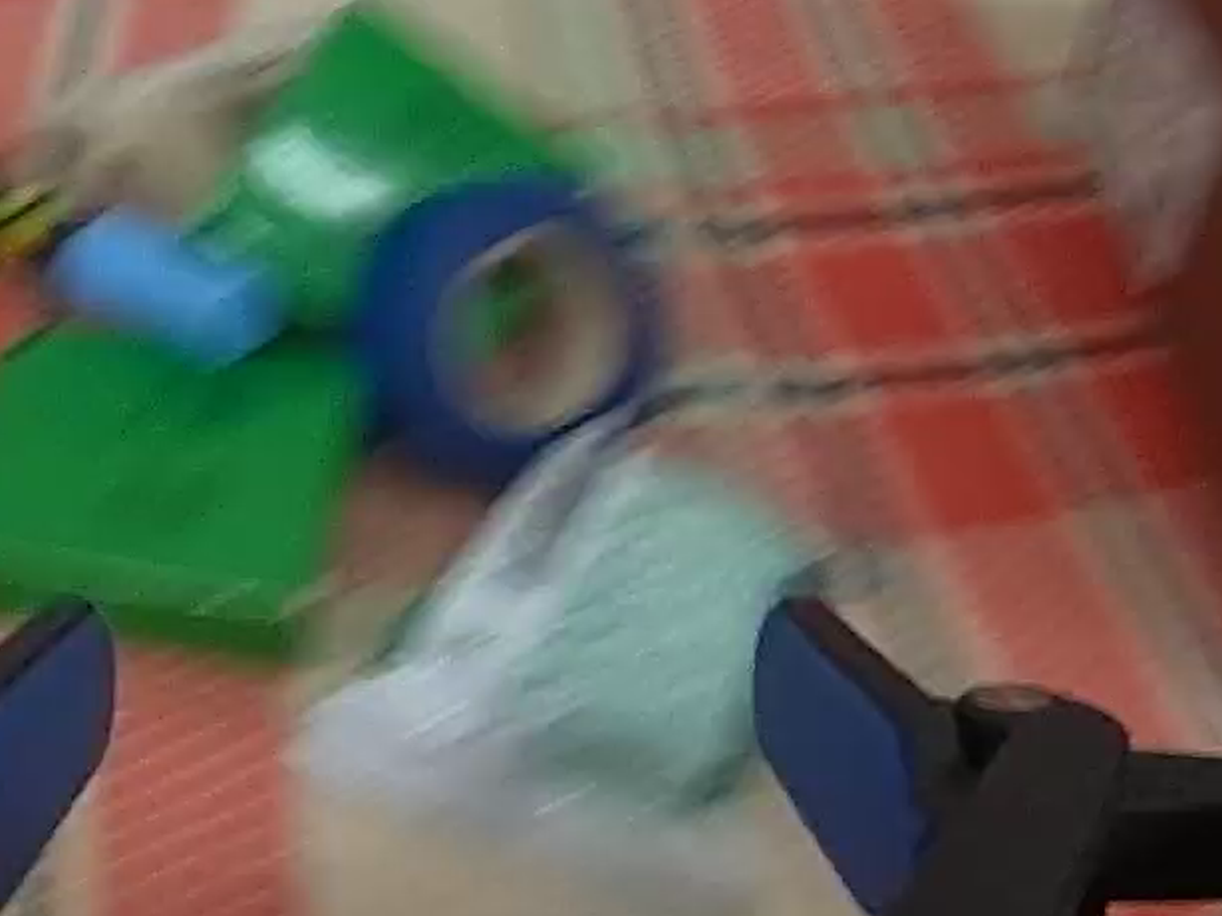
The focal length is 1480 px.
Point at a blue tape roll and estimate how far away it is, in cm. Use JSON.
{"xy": [473, 380], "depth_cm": 26.3}
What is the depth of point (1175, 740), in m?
0.229
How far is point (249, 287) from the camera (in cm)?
27.0
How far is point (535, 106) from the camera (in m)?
0.366
